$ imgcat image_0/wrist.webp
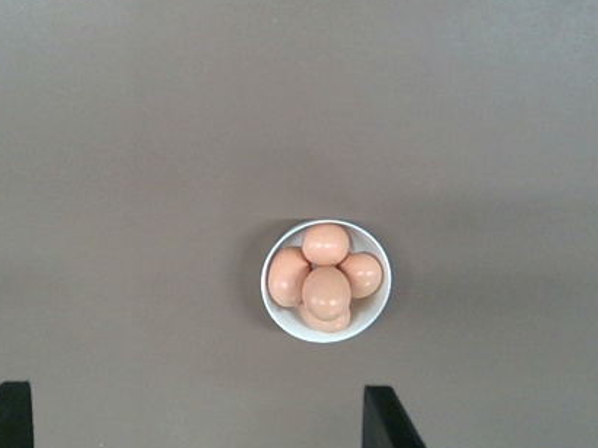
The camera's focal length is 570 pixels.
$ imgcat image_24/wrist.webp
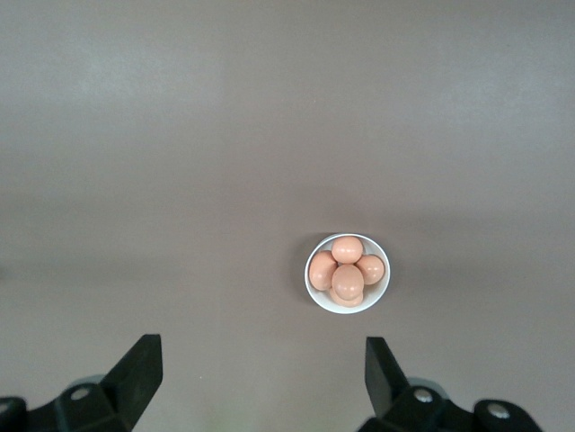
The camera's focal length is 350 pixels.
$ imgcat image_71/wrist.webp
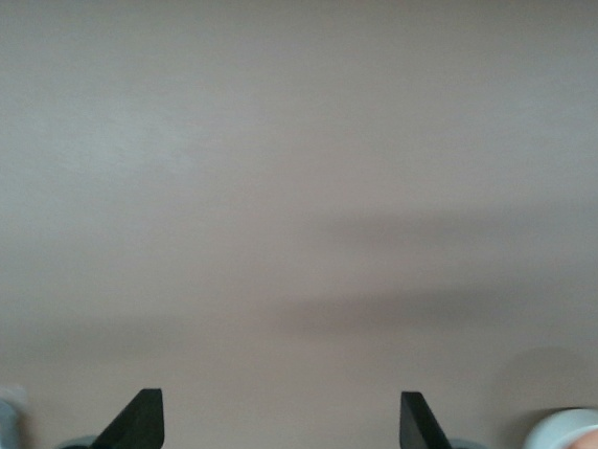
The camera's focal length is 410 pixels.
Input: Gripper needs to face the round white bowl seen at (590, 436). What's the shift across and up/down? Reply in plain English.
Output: Lining the jaws up with the round white bowl seen at (590, 436) requires a translation of 27.0 cm right and 13.2 cm down.
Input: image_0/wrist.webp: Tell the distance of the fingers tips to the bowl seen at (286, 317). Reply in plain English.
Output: The bowl seen at (286, 317) lies roughly 37.3 cm from the fingertips.
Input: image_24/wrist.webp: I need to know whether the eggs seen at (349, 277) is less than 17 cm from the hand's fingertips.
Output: no
